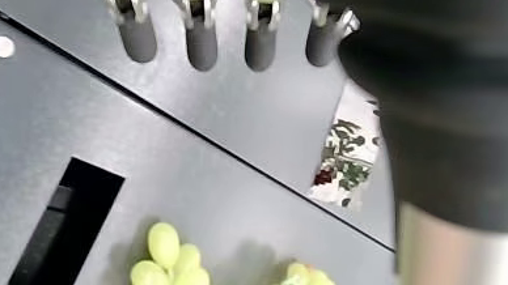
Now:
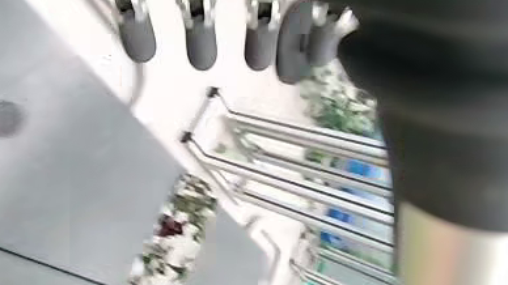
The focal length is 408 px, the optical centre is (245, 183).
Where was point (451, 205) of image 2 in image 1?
on the gripper
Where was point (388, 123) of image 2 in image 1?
on the gripper
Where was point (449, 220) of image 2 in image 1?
on the gripper
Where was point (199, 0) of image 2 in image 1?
on the gripper
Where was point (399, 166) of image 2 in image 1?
on the gripper
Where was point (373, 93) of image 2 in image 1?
on the gripper
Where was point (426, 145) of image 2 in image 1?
on the gripper
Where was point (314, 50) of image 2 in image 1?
on the gripper
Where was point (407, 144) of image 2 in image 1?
on the gripper
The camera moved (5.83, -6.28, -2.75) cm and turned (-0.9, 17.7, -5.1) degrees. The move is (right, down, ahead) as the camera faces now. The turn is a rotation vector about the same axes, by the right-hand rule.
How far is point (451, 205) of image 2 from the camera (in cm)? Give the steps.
In image 1: it moves with the camera, so can't triangulate
Depth ≈ 6.7 cm
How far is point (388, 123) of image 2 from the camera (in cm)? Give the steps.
In image 1: it moves with the camera, so can't triangulate
Depth ≈ 6.8 cm
